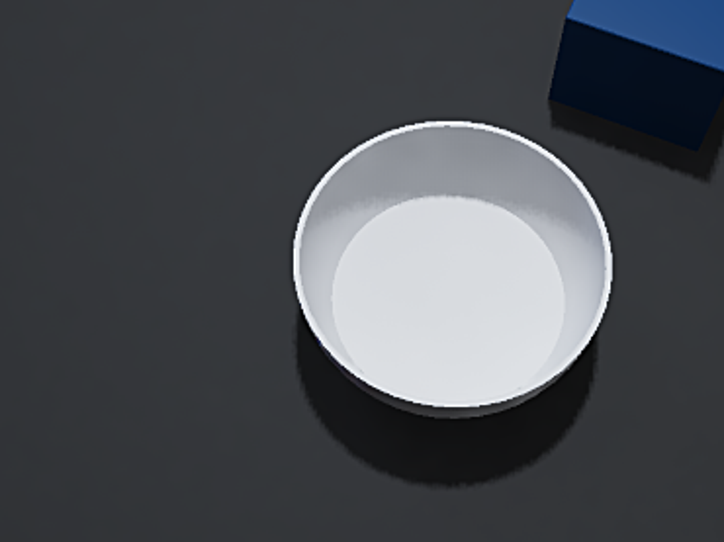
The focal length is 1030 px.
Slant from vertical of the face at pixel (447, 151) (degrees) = 12
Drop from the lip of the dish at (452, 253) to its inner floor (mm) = 33
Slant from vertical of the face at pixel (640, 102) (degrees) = 0
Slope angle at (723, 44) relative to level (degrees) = 0
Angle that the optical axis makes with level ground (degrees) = 64
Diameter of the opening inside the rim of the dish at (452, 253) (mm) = 101
